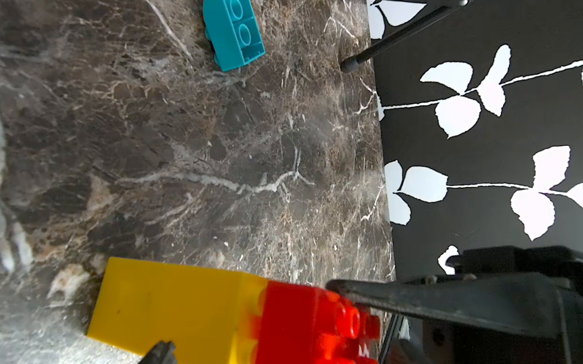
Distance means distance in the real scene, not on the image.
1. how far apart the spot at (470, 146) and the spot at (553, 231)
21.2 centimetres or so.
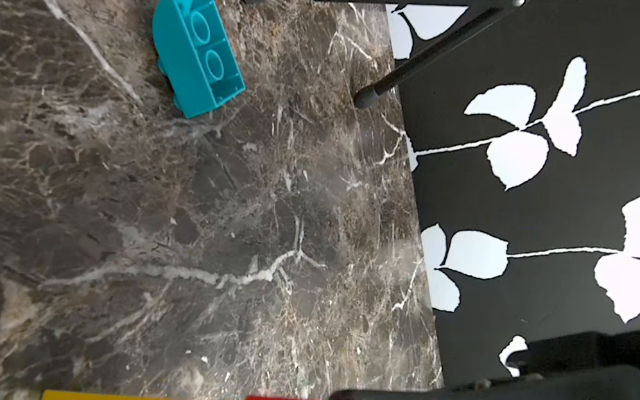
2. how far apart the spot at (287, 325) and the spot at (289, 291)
2.1 centimetres or so.
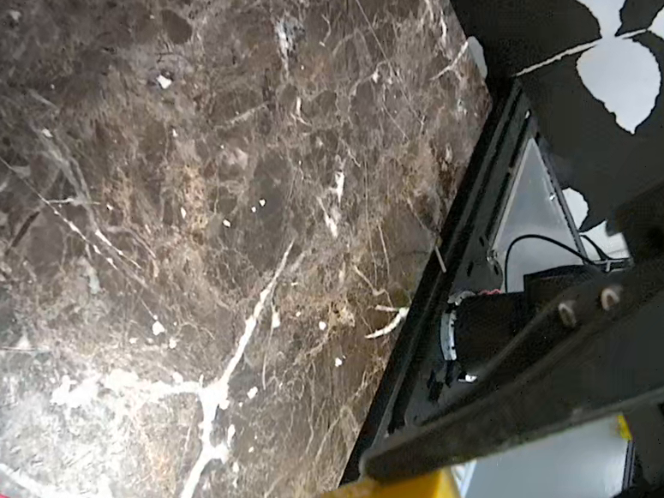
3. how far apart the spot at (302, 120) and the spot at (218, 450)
19.5 centimetres or so.
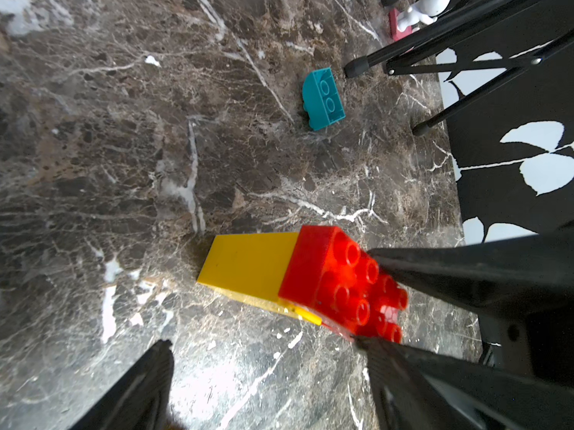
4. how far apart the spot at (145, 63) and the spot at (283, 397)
24.4 centimetres or so.
